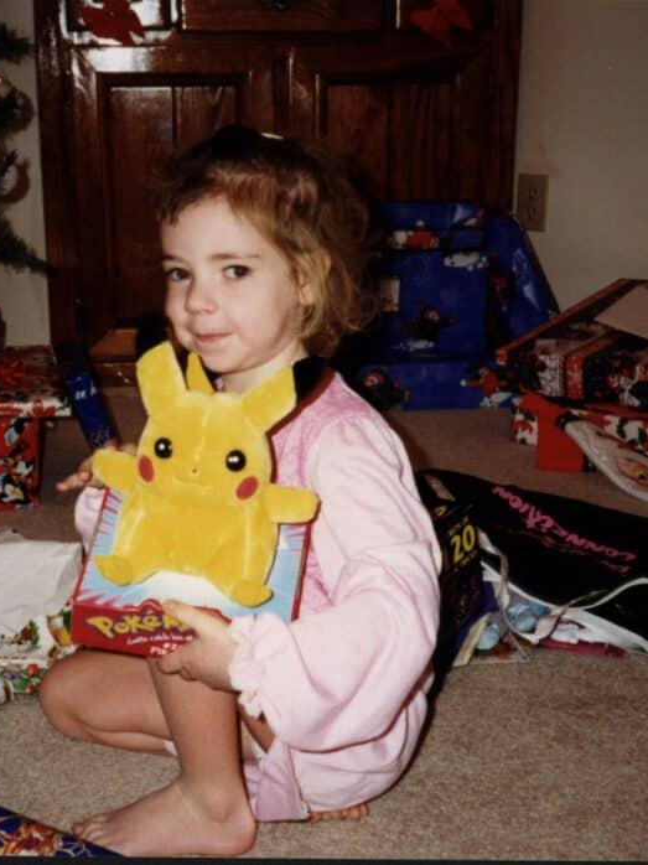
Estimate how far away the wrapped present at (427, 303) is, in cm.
224.0
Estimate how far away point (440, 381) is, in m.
2.201
